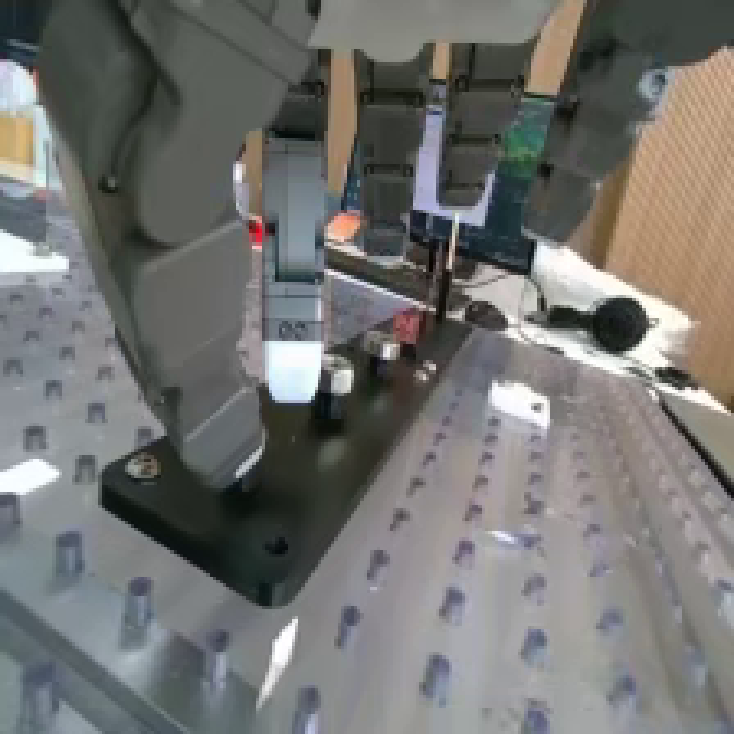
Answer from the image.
The estimated distance from the bearing @ <381, 348> to the bar @ <280, 532> is 5.6 inches.
The estimated distance from pixel <693, 480> to the larger nut @ <335, 378> is 8.8 inches.
The estimated distance from pixel <489, 437> to pixel <702, 611> is 4.3 inches.
The estimated distance from pixel <702, 211> to pixel <660, 532> is 103.8 inches.
The estimated distance from pixel <142, 539> to pixel <201, 158> is 3.8 inches.
